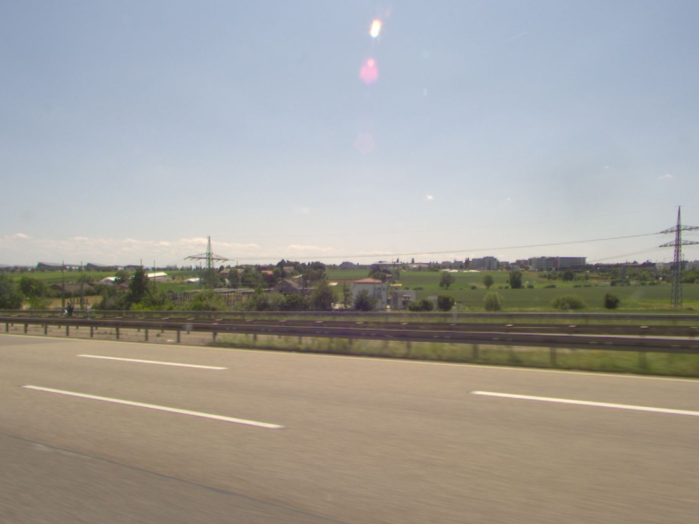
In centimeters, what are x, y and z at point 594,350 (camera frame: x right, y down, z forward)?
(576, 200, 1224)

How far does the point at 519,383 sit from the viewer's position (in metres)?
10.2

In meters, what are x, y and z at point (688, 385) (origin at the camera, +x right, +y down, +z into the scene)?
(6.55, 2.29, 10.02)

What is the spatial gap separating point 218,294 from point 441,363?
121 feet

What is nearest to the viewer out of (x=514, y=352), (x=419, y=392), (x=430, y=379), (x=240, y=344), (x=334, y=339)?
(x=419, y=392)

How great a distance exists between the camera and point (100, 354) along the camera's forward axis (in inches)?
593

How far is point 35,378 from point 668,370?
1312cm

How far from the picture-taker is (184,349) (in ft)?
55.8

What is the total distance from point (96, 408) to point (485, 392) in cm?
613

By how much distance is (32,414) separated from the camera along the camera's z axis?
6874mm

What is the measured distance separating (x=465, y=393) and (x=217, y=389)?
4.29 m

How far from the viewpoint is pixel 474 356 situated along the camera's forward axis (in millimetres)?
13887

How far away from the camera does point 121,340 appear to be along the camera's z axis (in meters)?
20.9

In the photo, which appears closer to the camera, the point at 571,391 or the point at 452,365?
the point at 571,391

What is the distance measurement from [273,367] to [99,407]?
206 inches

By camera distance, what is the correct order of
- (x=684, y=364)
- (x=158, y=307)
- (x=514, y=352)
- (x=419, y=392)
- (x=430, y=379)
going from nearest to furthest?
(x=419, y=392), (x=430, y=379), (x=684, y=364), (x=514, y=352), (x=158, y=307)

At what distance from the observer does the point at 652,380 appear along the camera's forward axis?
34.7 ft

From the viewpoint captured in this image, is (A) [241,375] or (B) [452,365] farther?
(B) [452,365]

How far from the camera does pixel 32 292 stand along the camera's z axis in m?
64.6

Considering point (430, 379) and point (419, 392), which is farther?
point (430, 379)

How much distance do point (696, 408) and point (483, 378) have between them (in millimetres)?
3853

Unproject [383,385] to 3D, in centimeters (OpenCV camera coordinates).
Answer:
(64, 223, 975)

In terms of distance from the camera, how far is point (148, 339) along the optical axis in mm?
21581
